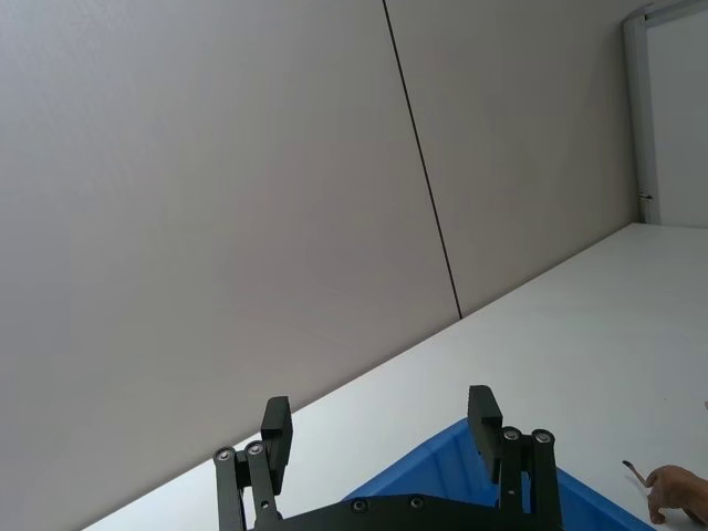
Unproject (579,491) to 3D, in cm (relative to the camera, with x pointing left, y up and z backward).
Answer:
(-14.4, -15.0, -27.8)

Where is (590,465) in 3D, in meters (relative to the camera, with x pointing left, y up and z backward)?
(-0.201, -0.177, -0.370)

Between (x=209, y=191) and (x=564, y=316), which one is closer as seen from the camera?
(x=209, y=191)

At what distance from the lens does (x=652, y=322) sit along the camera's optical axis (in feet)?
1.73

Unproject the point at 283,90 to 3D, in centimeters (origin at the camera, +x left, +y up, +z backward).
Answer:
(8.3, 19.5, -50.3)

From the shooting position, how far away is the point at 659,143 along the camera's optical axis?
72.8cm

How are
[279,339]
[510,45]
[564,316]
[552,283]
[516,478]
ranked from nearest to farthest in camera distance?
[516,478] < [279,339] < [564,316] < [510,45] < [552,283]

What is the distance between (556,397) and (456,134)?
367mm

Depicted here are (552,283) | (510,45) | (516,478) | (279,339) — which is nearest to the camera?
(516,478)

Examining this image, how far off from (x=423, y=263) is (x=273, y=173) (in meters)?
0.25

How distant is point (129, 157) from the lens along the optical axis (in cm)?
44.4

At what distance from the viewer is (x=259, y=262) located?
0.52m

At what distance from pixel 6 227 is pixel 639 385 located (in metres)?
0.64

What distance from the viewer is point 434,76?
1.923ft

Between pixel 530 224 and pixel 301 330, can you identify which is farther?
pixel 530 224

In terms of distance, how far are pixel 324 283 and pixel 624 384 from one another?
13.86 inches

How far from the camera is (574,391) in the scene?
0.46 metres

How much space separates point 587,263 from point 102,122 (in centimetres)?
71.2

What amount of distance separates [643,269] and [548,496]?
630mm

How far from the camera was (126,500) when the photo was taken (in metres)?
0.49

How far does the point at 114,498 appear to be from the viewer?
0.48 metres

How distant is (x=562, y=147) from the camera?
710 mm

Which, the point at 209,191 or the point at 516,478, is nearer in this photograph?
the point at 516,478
